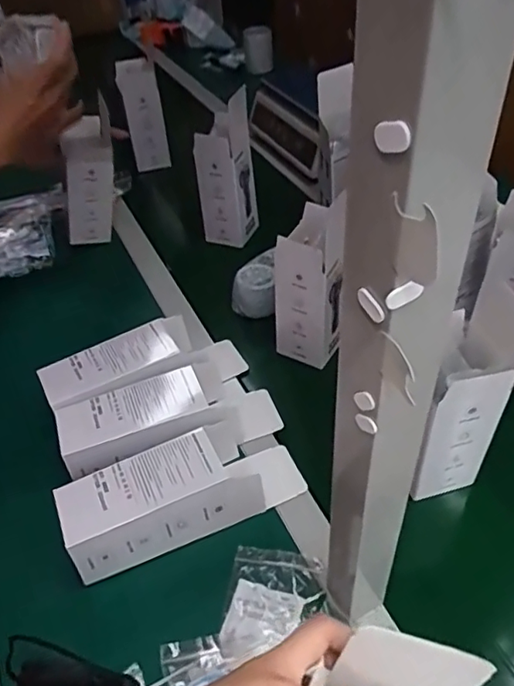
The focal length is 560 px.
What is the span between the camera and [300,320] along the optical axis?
693 millimetres

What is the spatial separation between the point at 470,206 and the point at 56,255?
852 mm

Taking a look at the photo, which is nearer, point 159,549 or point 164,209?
point 159,549

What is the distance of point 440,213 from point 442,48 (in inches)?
2.44

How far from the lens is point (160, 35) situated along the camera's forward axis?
5.225 ft

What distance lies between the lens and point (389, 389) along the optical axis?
274 millimetres

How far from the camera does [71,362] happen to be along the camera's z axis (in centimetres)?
67.5

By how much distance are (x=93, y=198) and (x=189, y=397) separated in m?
0.42

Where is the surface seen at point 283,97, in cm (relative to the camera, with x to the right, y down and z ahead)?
(5.7, -53.3, 121.1)

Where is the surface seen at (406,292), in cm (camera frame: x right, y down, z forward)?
(6.2, -2.1, 23.1)

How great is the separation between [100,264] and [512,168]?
0.67 meters

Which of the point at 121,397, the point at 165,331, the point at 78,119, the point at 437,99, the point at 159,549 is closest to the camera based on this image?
the point at 437,99

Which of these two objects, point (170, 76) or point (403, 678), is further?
point (170, 76)

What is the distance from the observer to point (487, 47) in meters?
0.17

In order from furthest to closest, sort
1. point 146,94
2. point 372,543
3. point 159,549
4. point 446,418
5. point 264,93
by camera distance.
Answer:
1. point 264,93
2. point 146,94
3. point 159,549
4. point 446,418
5. point 372,543

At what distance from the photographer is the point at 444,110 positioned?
0.596 feet

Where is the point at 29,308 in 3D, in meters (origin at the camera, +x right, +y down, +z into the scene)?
(-0.390, -0.058, 0.952)

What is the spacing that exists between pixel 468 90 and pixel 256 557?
1.579 feet

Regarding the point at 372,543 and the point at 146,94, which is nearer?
the point at 372,543

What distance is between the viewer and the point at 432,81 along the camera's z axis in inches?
6.77

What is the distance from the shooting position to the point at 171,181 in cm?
118.3

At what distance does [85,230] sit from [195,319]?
273 mm

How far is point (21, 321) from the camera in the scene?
956 mm
